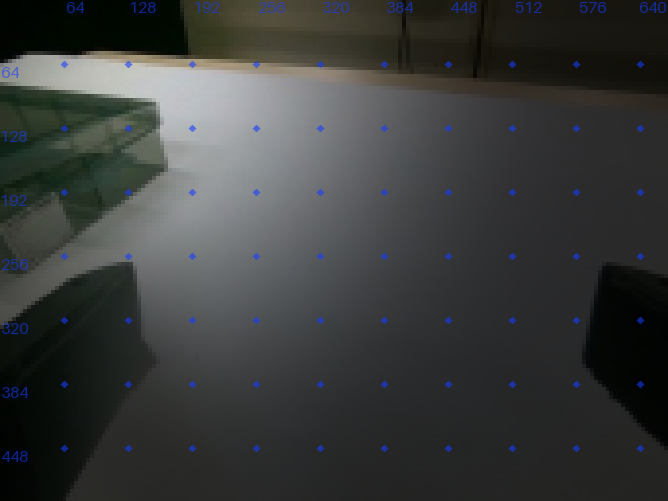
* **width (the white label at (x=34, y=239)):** 0.033 metres
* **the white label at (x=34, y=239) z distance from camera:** 0.240 metres
